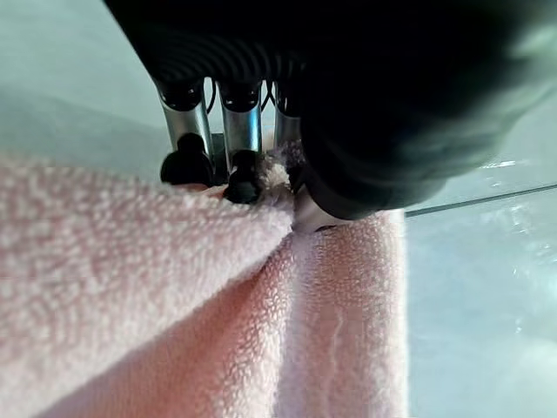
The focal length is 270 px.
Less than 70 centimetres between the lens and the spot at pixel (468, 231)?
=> Yes
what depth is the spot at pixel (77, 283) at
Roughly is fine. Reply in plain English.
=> I'd estimate 9 centimetres.
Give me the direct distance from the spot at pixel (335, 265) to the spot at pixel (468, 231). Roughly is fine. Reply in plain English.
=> That's roughly 28 centimetres.
